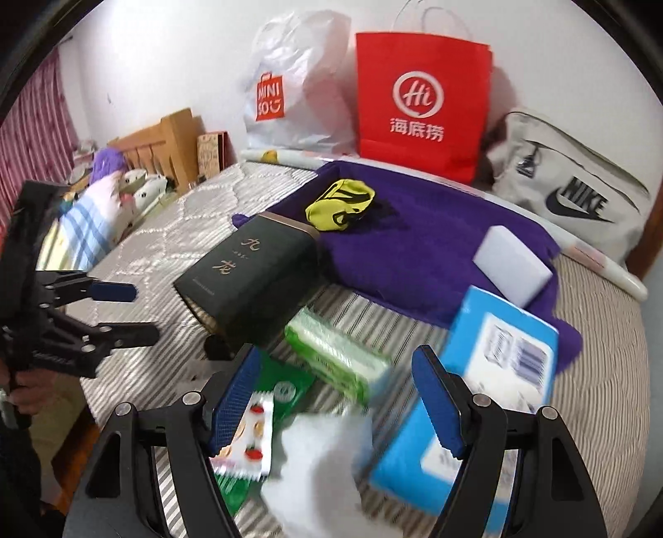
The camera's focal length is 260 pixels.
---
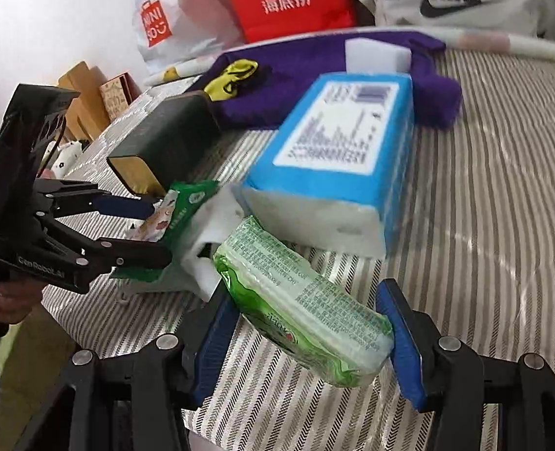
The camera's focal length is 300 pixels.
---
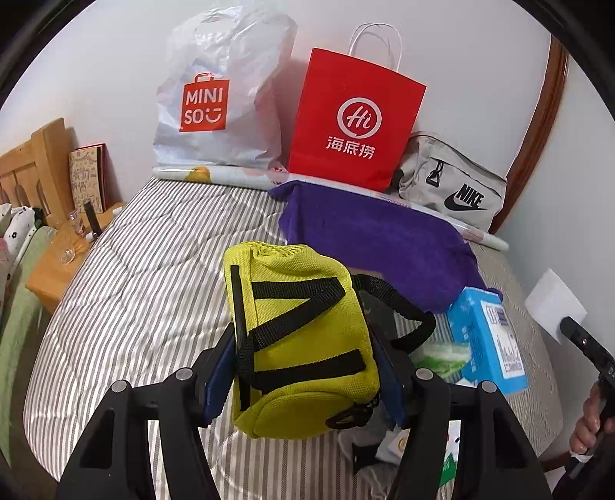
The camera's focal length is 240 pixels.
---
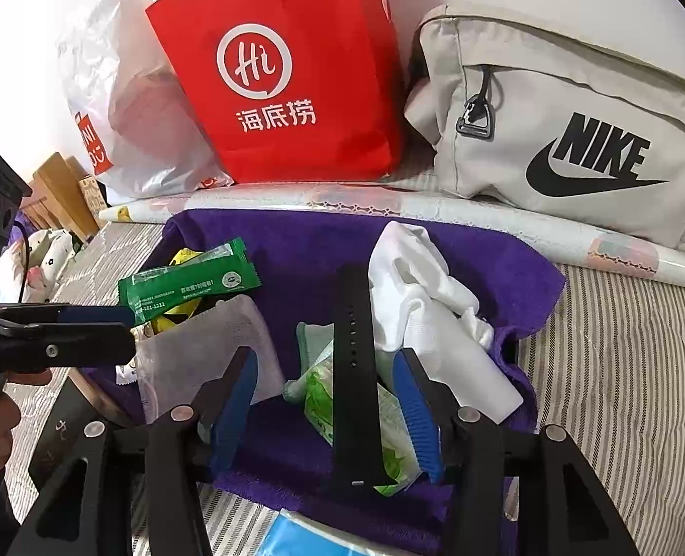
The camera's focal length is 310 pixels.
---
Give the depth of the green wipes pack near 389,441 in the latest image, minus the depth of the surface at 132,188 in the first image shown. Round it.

-77 centimetres.

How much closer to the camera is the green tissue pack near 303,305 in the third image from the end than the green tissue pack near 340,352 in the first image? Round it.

6 centimetres.

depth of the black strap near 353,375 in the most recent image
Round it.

14 centimetres.

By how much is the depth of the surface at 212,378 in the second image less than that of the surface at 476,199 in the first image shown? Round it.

23 centimetres.

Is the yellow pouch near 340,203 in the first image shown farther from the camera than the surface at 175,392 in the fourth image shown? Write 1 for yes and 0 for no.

1

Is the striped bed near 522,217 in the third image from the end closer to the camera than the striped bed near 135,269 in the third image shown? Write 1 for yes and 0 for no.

1

